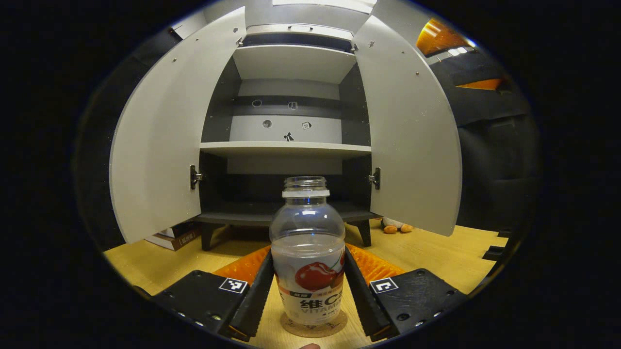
| closest between the surface at column 235, row 162 and the surface at column 272, row 261 | the surface at column 272, row 261 |
| the surface at column 203, row 238 depth value | 32.2 centimetres |
| viewer distance to the surface at column 254, row 266 | 9.5 centimetres |
| the surface at column 395, row 124 minus the surface at column 306, row 214 depth | 18.9 centimetres |
| the surface at column 408, row 183 depth | 26.6 centimetres |
